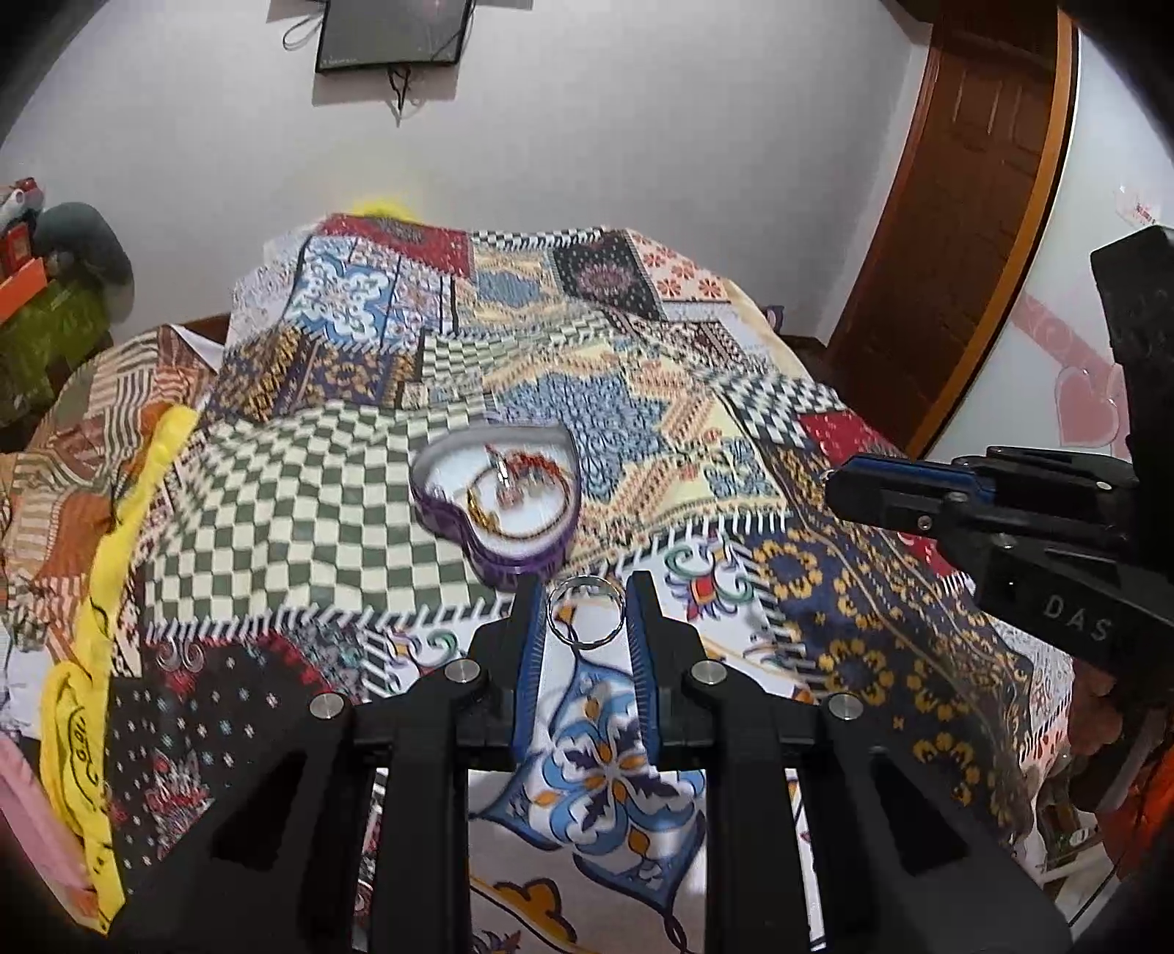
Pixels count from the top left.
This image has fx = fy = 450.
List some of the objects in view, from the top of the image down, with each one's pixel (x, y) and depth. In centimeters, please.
- yellow cloth: [378, 207], 105.8 cm
- purple heart-shaped box: [439, 475], 25.6 cm
- gold bangle: [489, 522], 23.8 cm
- patchwork bedspread: [283, 557], 20.7 cm

